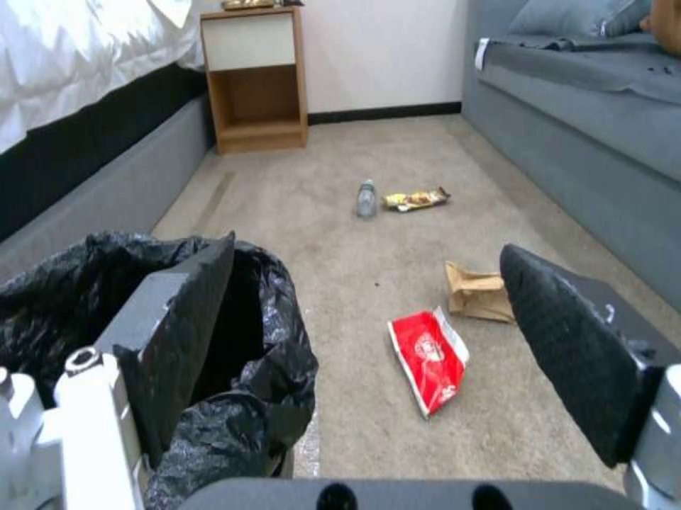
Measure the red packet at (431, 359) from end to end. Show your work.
Real span ≈ 10.3 cm
Endpoints: (405, 371), (464, 346)
Apparent span = √((464 − 405)² + (371 − 346)²) = 64 px
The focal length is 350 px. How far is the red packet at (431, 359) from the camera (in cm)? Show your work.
Depth = focal length × real span / apparent span = 350 × 10.3 / 64 = 56.3 cm
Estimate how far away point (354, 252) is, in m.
0.913
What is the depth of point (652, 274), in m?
0.714
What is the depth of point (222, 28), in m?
1.403
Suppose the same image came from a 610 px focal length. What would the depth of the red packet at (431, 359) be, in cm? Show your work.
Depth = focal length × real span / apparent span = 610 × 10.3 / 64 = 98.2 cm
